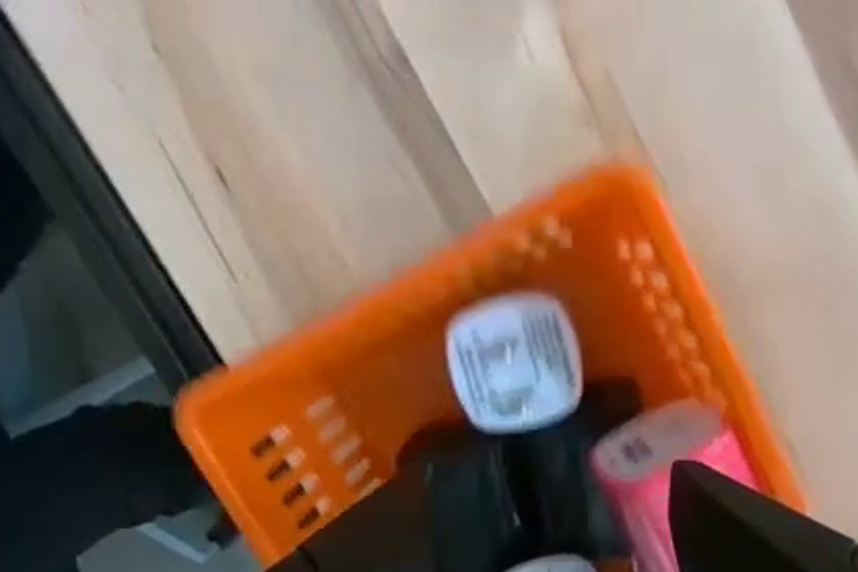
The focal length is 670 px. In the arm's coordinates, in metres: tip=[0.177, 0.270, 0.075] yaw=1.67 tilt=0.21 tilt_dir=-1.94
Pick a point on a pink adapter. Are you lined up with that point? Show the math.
Pink adapter: at (654, 459)
Where the gripper would land: (593, 386)
Gap right in the image: about 0.014 m
Gap up in the image: about -0.008 m
Image right, in the arm's axes = (cos(yaw), sin(yaw)) = (cos(1.67), sin(1.67)) = (-0.099, 0.995)
Image up, in the arm's axes = (-sin(yaw), cos(yaw)) = (-0.995, -0.099)
Move = gap right * image right + gap up * image up = 0.014 * (-0.099, 0.995) + (-0.008) * (-0.995, -0.099) = (0.007, 0.015) m
Target = tip + move = (0.177, 0.270) + (0.007, 0.015) = (0.184, 0.285) m
Length of the move = sqrt(0.007^2 + 0.015^2) = 0.017 m
Lined up (within 0.02 m)? 0.017 < 0.02, so yes
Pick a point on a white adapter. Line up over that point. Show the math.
White adapter: at (514, 360)
Where the gripper would land: (593, 386)
Gap right in the image: about -0.018 m
Gap up in the image: about 0.009 m
Image right, in the arm's axes = (cos(yaw), sin(yaw)) = (cos(1.67), sin(1.67)) = (-0.099, 0.995)
Image up, in the arm's axes = (-sin(yaw), cos(yaw)) = (-0.995, -0.099)
Move = gap right * image right + gap up * image up = -0.018 * (-0.099, 0.995) + 0.009 * (-0.995, -0.099) = (-0.007, -0.019) m
Target = tip + move = (0.177, 0.270) + (-0.007, -0.019) = (0.170, 0.251) m
Length of the move = sqrt((-0.007)^2 + (-0.019)^2) = 0.02025 m
Lined up before moving (within 0.02 m)? 0.02025 >= 0.02, so no
